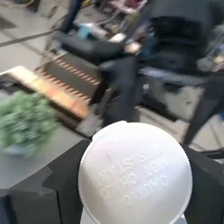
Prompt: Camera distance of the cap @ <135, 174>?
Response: Approximately 7.6 cm

